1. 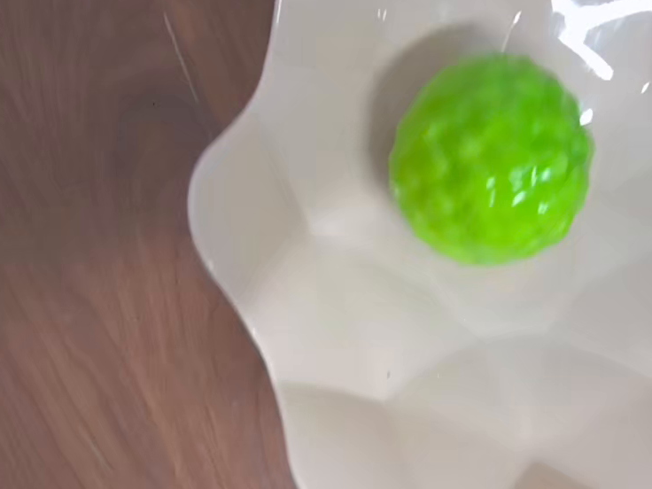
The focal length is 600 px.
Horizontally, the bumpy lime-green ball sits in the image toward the right.
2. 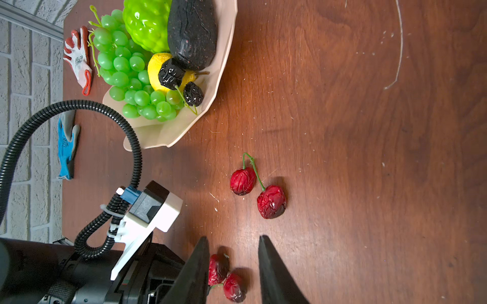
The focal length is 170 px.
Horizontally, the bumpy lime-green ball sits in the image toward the left.
